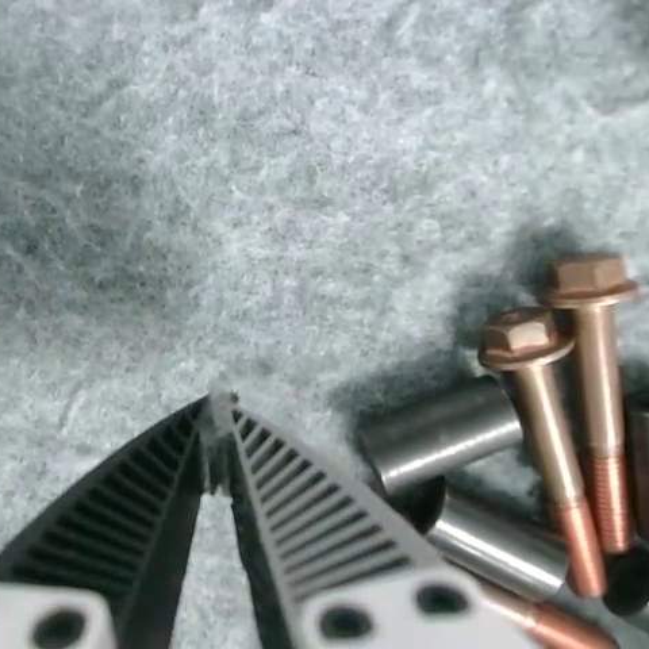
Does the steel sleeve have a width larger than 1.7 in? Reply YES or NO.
NO

